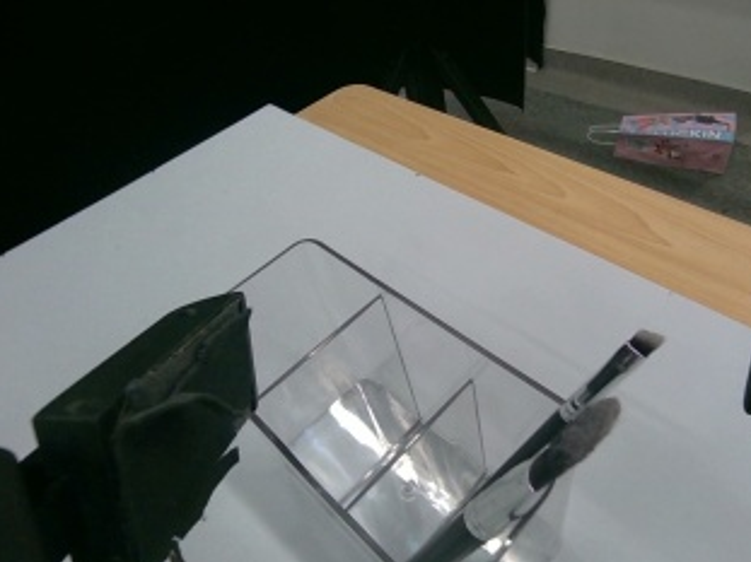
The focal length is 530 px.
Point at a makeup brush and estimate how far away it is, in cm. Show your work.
Position in the image: (508, 500)
Edge pixels: (503, 475), (530, 510)
Span in pixels = √((530 - 503)² + (510 - 475)²) = 44 px
Actual span ≈ 1.1 cm
Distance from the camera = focal length · actual span / span in pixels = 530 · 1.1 / 44 = 13.2 cm
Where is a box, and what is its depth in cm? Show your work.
Position in the image: (684, 141)
Edge pixels: (674, 114), (674, 165)
Span in pixels = 165 - 114 = 51 px
Actual span ≈ 13.1 cm
Distance from the camera = focal length · actual span / span in pixels = 530 · 13.1 / 51 = 136.1 cm
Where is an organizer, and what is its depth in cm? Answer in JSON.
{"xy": [397, 413], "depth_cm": 23.4}
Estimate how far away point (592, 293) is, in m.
0.298
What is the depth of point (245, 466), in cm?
25.1
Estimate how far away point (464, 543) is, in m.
0.155
